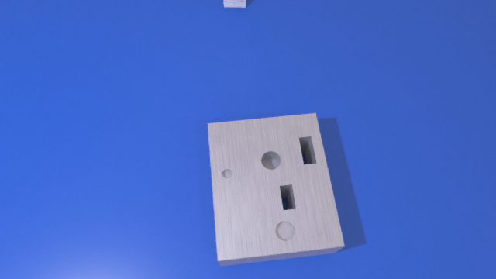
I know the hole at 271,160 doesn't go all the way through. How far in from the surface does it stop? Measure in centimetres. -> 1.5 centimetres
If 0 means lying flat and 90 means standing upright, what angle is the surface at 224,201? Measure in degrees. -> 0 deg
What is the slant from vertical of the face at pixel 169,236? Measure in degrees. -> 90 deg
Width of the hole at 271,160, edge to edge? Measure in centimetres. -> 1.6 centimetres
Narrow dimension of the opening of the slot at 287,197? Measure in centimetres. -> 1.0 centimetres
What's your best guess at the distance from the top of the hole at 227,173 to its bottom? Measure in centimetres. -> 0.3 centimetres
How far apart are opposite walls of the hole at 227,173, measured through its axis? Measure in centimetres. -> 0.8 centimetres
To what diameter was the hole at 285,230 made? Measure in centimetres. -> 1.5 centimetres
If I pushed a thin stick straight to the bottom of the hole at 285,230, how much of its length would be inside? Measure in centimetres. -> 0.4 centimetres
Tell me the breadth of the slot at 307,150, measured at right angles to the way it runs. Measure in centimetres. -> 1.1 centimetres
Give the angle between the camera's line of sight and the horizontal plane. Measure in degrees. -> 65 deg
